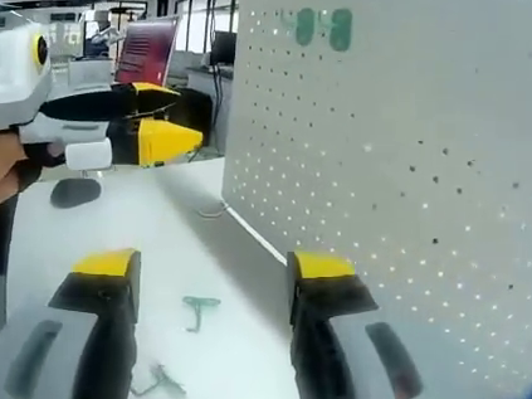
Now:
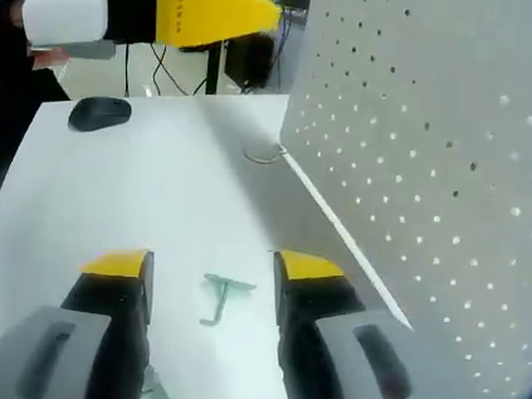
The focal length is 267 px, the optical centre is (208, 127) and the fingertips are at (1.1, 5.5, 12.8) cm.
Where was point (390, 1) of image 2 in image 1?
[287, 90]
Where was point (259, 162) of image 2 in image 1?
[208, 217]
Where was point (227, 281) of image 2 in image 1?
[201, 302]
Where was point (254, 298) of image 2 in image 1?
[223, 314]
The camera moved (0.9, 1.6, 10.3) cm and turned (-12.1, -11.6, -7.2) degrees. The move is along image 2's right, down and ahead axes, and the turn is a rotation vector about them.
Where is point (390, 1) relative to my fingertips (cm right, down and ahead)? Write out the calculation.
Same point in image 1: (287, 90)
Lens distortion: too large to triangulate
Depth by eye ≈ 17.1 cm
Right of the camera ≈ 15.7 cm
Down from the camera ≈ -10.8 cm
From the fingertips = (right, down, depth) − fingertips = (15.7, -10.8, 17.1) − (1.1, 5.5, 12.8) = (14.6, -16.3, 4.3) cm
Between the fingers? no
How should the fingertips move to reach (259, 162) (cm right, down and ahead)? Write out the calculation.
Same point in image 1: (208, 217)
Lens distortion: small
Corrected for the turn = (208, 217) rotated by (12.1, 11.6, 7.2) degrees = (254, 161)
Disparity in x = 254 − 259 = -5 px, too small to triangulate
Depth by eye ≈ 34.9 cm
Right of the camera ≈ 6.9 cm
Down from the camera ≈ 4.7 cm
From the fingertips = (right, down, depth) − fingertips = (6.9, 4.7, 34.9) − (1.1, 5.5, 12.8) = (5.8, -0.8, 22.1) cm
Between the fingers? no
